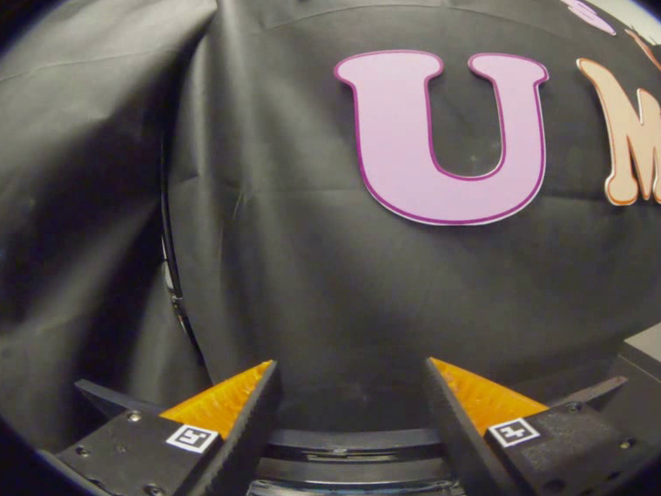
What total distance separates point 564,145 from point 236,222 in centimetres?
45.0

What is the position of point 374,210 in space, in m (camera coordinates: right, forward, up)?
(0.050, 0.320, 0.049)

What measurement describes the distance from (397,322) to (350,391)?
13.5cm

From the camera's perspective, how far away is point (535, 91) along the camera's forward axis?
9.94 inches

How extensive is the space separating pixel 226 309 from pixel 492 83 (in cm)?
48.2

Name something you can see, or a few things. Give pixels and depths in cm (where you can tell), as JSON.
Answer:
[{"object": "black cloth wall", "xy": [281, 214], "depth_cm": 33.0}, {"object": "washing machine", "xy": [350, 445]}]

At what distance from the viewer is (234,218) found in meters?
0.332

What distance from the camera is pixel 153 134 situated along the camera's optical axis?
0.970 feet

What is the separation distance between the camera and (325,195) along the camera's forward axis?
12.73 inches

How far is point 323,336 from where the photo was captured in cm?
34.4

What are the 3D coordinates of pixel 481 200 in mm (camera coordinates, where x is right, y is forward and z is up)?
(176, 299, 65)

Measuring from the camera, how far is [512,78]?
0.256 m

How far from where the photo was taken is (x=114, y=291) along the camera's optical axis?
0.865 ft

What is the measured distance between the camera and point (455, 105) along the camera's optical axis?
0.930 feet

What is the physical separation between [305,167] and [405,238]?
0.150 m
